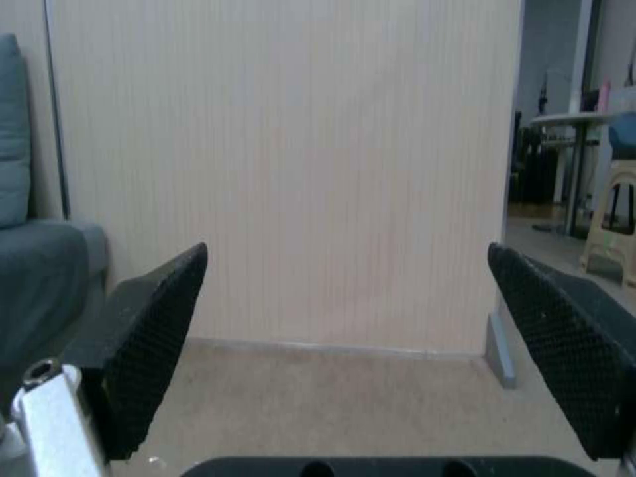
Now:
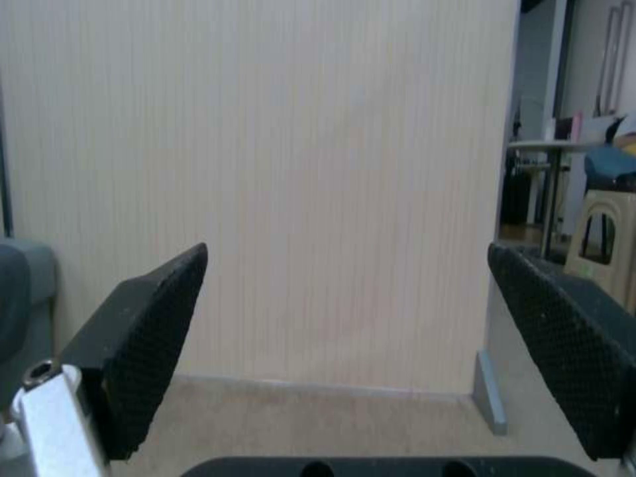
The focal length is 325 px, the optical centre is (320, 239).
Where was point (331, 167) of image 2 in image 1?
[347, 145]
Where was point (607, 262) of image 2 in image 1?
[631, 232]
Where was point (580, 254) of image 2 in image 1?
[604, 226]
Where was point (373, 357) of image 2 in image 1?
[390, 321]
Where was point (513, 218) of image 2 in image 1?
[539, 197]
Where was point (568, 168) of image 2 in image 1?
[597, 142]
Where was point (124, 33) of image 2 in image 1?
[159, 33]
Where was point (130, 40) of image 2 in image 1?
[165, 39]
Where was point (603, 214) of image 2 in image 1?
[629, 185]
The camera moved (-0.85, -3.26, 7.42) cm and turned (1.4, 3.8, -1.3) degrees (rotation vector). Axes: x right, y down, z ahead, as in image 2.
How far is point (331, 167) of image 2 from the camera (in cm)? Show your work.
Match in image 1: (347, 145)
Lens distortion: small, but non-square pixels can throw off triangulation
Depth: about 79.7 cm
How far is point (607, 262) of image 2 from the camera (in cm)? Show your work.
Match in image 1: (631, 232)
Lens distortion: small
Without the rotation = (631, 232) rotated by (-1.4, -3.8, 1.3) degrees = (592, 247)
Parallax in x = 592 - 607 = -15 px
Pixels from centre = 592 - 320 = 272 px
Depth = (focal length * move right - pixels from centre * move ahead) / parallax = (325 * (-0.85) - 272 * 7.42) / (-15) = (-276.25 - 2018.24) / (-15) = -2294.49 / (-15) = 153.0 cm
